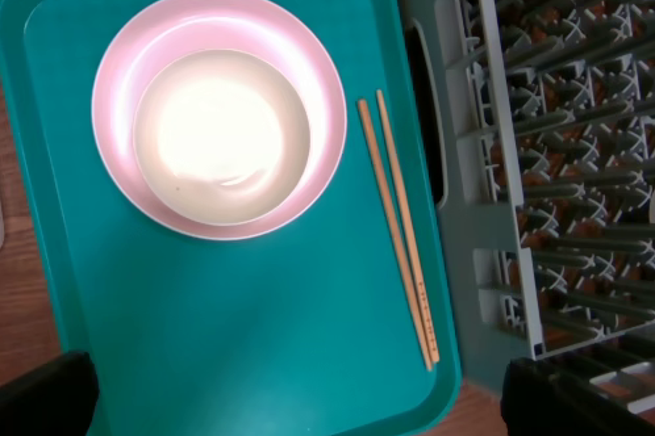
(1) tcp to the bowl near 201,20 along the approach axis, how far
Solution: Roughly 0.286 meters.
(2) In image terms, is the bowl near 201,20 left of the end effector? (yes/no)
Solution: Yes.
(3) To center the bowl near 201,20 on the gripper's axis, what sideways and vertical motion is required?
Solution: Left by 0.075 meters / up by 0.068 meters.
